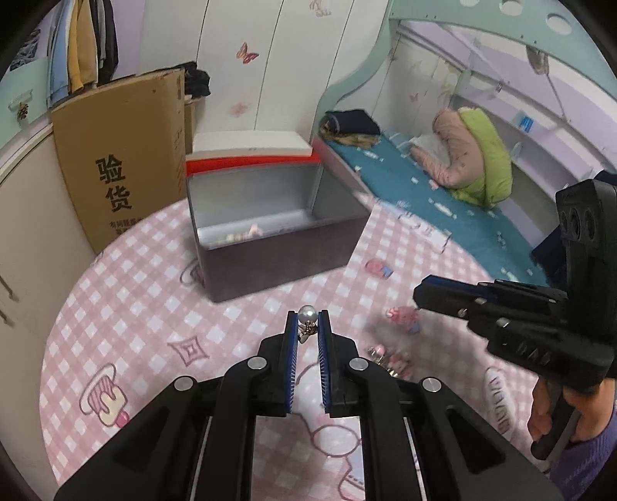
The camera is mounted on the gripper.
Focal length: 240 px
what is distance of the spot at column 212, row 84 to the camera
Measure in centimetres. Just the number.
99.4
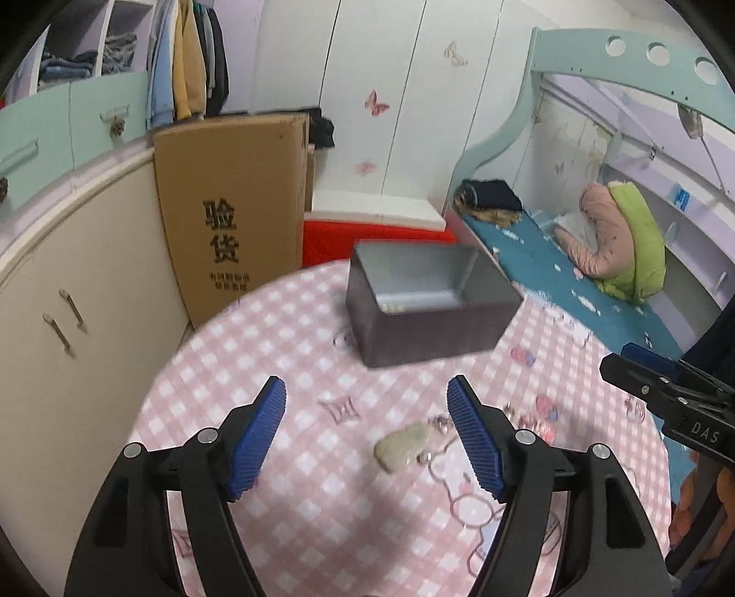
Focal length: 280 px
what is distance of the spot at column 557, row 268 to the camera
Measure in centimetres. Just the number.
112.3
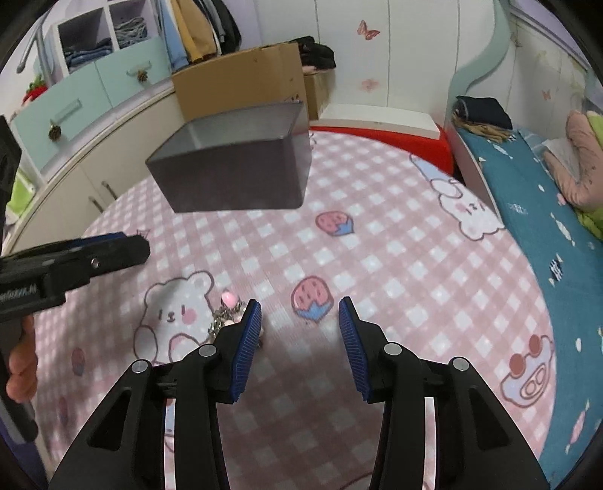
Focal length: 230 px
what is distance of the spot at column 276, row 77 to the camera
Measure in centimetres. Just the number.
62.9
